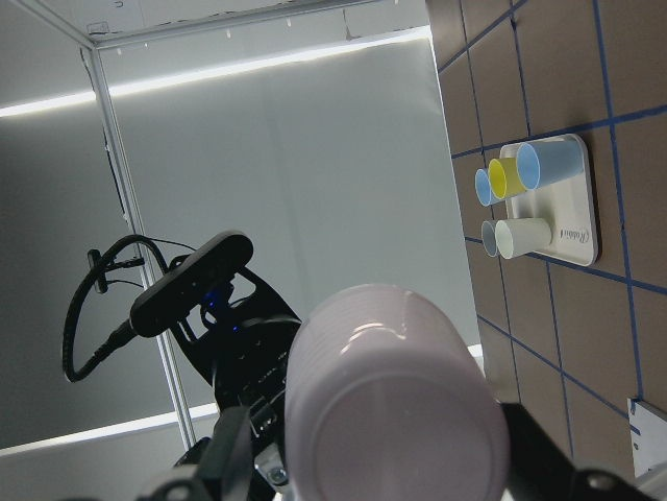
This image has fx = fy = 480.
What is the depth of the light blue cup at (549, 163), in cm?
77.3
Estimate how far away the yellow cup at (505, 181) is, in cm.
87.6
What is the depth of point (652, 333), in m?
0.695
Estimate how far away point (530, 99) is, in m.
0.895
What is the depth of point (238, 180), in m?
2.176
